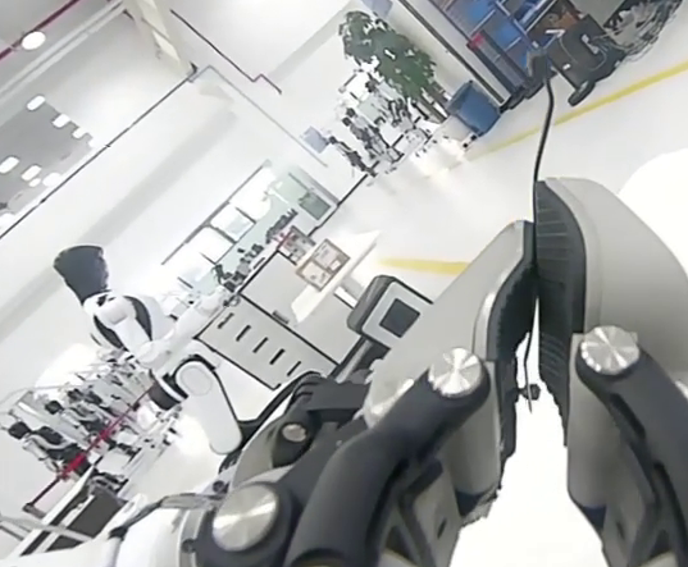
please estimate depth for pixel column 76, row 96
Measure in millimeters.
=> Approximately 7296 millimeters.
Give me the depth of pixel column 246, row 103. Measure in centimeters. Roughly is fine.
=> Maybe 719 centimeters.
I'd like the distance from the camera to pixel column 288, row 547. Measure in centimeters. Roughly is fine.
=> Roughly 8 centimeters.
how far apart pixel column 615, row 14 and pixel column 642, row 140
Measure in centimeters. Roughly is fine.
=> About 189 centimeters, straight-line.
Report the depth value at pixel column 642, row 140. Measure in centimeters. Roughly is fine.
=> About 250 centimeters.
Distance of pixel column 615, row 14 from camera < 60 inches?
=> nope
